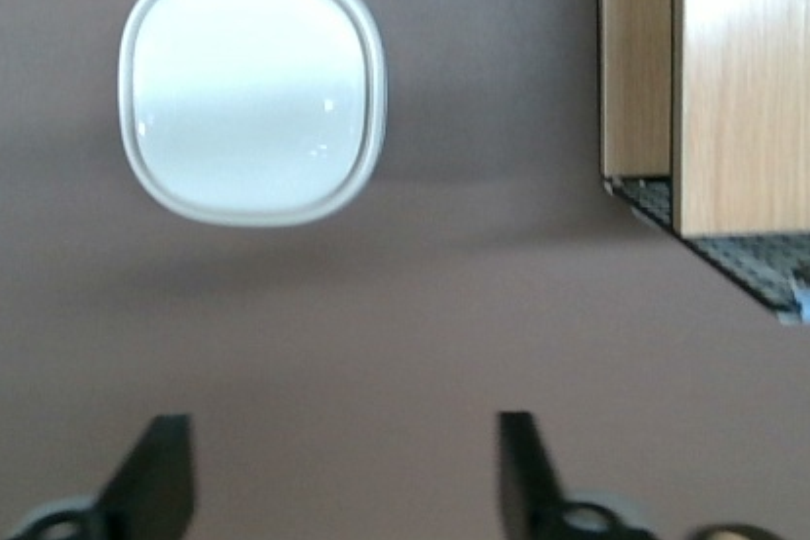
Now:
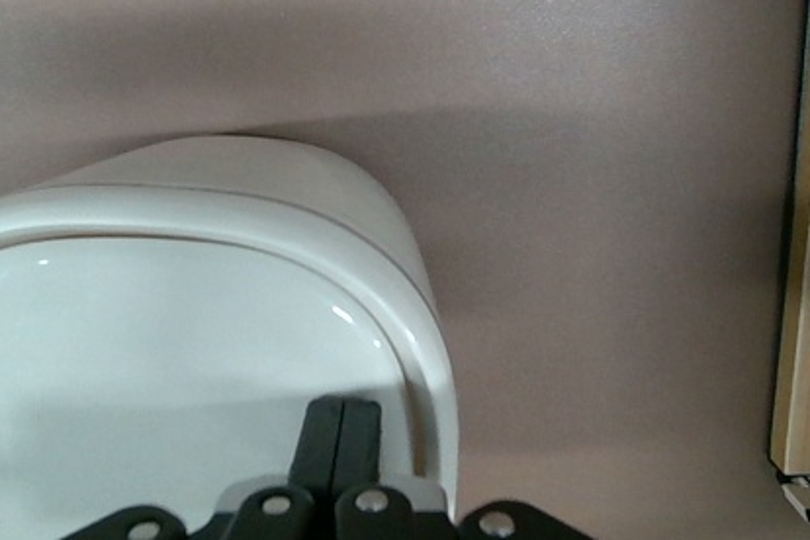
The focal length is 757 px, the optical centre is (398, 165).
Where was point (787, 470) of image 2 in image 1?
[606, 171]
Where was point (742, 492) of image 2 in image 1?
[590, 200]
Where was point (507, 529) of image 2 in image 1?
on the gripper
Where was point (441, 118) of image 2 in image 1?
out of view
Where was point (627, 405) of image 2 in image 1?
[514, 145]
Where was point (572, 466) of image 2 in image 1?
[484, 186]
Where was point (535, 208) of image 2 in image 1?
[451, 23]
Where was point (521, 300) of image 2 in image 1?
[446, 80]
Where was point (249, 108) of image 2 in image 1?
out of view
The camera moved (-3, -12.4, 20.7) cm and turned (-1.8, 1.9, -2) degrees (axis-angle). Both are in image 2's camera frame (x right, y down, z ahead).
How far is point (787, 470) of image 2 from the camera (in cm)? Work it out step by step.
Match in image 1: (606, 171)
Lens distortion: small
Corrected for the turn = (606, 171) rotated by (1.8, -1.9, 2) degrees = (579, 154)
Parallax in y = 154 - 470 = -316 px
Pixels from centre = 154 - 165 = -11 px
Depth = (focal length * move down - pixels from centre * move ahead) / parallax = (757 * (-12.4) - (-11) * 20.7) / (-316) = (-9386.8 - (-227.7)) / (-316) = -9159.1 / (-316) = 29.0 cm
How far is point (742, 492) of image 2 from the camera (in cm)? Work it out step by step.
Match in image 1: (590, 200)
Lens distortion: small
Corrected for the turn = (590, 200) rotated by (1.8, -1.9, 2) degrees = (562, 182)
Parallax in y = 182 - 492 = -310 px
Pixels from centre = 182 - 165 = 17 px
Depth = (focal length * move down - pixels from centre * move ahead) / parallax = (757 * (-12.4) - 17 * 20.7) / (-310) = (-9386.8 - 351.9) / (-310) = -9738.7 / (-310) = 31.4 cm
